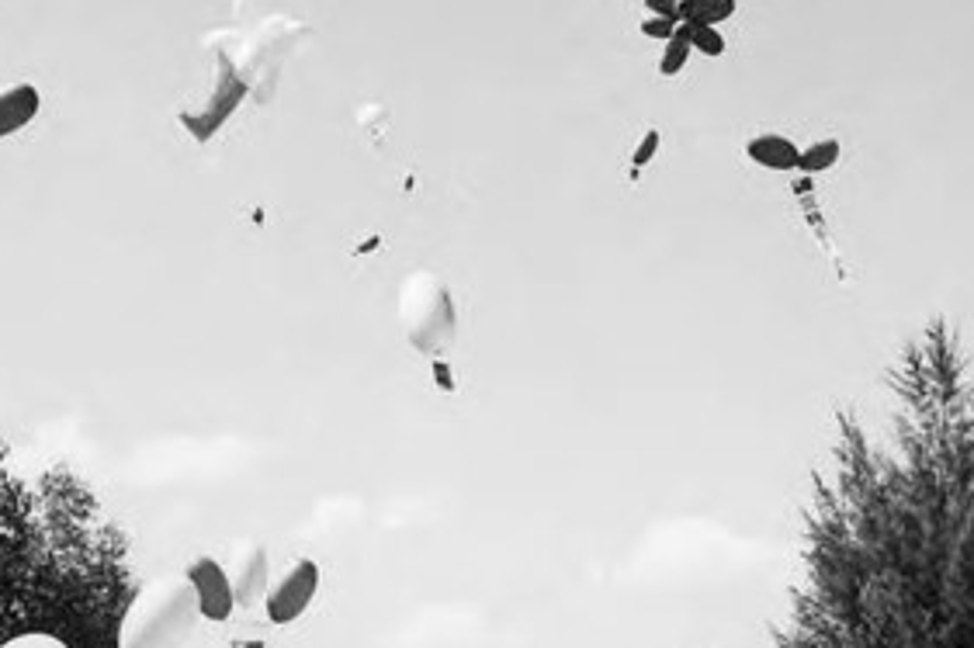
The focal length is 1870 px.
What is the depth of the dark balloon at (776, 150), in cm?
1185.2
